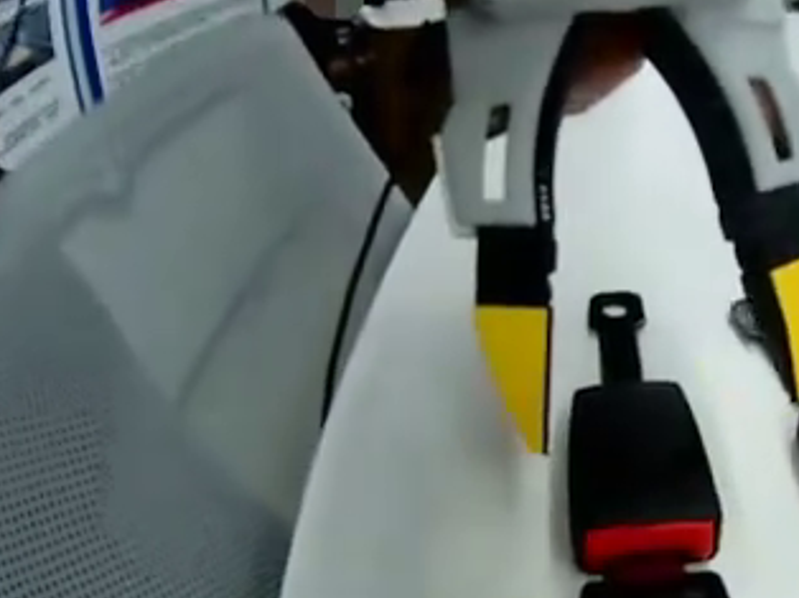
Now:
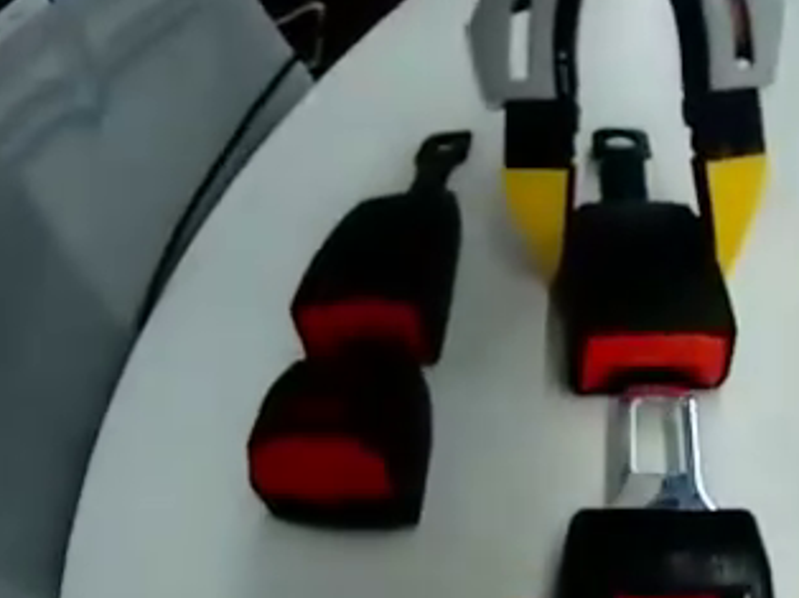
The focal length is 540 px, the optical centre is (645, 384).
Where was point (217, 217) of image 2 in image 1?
[356, 374]
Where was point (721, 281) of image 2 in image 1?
moved
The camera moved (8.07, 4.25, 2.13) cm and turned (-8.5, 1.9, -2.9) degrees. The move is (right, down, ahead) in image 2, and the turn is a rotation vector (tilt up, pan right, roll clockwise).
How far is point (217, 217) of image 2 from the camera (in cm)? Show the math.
In image 1: (356, 374)
Lens distortion: too large to triangulate
Depth by eye ≈ 21.3 cm
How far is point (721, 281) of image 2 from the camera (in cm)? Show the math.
In image 1: it moved, so can't triangulate
Depth by eye ≈ 16.3 cm
